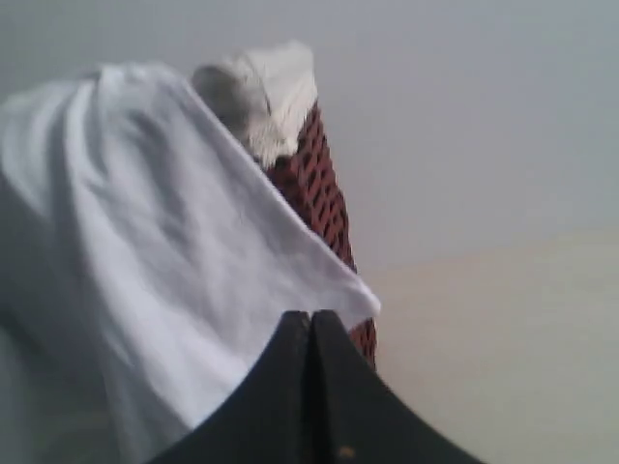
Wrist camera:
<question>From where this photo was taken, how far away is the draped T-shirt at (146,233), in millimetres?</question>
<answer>222 mm</answer>
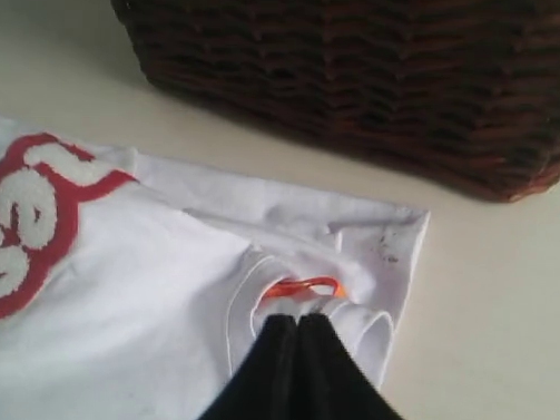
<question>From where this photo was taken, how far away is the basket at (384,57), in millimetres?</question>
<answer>239 mm</answer>
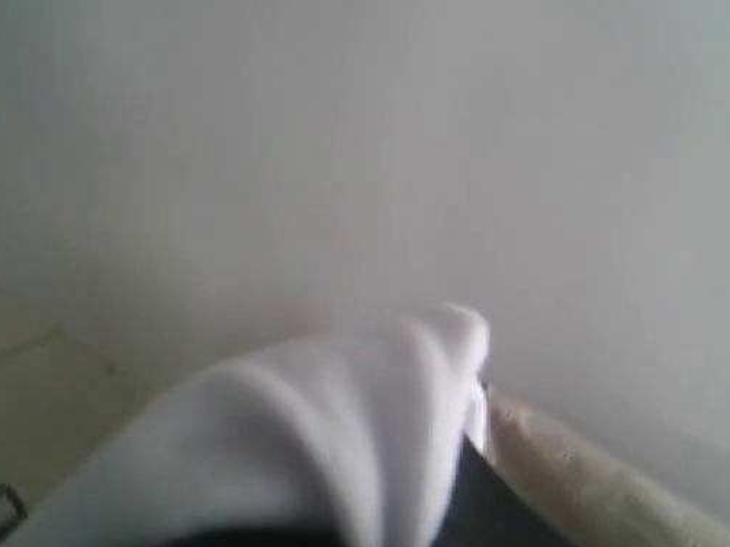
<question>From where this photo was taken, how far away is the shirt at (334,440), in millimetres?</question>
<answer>93 mm</answer>
